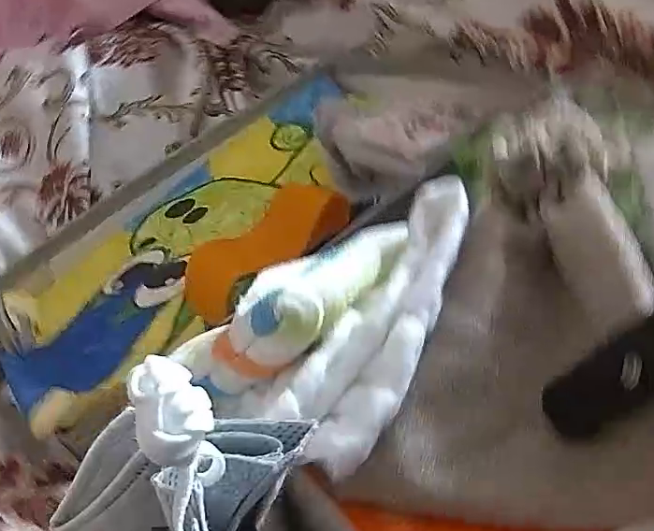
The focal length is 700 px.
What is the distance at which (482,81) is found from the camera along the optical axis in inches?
18.50

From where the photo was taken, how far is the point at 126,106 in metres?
0.64

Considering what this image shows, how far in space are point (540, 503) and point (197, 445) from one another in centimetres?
9.7

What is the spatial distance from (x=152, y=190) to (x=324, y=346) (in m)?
0.39

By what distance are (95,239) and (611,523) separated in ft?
1.48

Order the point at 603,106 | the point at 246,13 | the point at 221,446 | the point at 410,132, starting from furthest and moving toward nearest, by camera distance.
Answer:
the point at 246,13 > the point at 410,132 > the point at 603,106 > the point at 221,446

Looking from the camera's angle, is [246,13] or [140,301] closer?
[140,301]

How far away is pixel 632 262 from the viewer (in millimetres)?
191

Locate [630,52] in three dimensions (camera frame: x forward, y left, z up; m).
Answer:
(0.425, -0.206, 0.147)

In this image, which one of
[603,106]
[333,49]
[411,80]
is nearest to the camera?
[603,106]

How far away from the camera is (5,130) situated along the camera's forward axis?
0.61 m

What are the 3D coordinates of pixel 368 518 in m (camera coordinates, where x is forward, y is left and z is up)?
(0.188, -0.013, -0.070)

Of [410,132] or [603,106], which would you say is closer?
[603,106]

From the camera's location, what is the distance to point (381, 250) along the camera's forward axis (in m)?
0.22

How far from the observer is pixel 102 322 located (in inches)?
17.29

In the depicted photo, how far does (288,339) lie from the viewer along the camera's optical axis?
20.0cm

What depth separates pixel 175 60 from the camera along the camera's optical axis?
69.7cm

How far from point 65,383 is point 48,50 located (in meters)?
0.48

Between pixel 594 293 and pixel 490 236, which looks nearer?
pixel 594 293

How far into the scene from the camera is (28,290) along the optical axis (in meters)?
0.49

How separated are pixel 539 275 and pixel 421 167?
184mm

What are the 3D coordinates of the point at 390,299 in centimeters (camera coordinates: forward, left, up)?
(20.6, -1.9, -1.0)

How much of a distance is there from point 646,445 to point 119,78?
2.036 ft
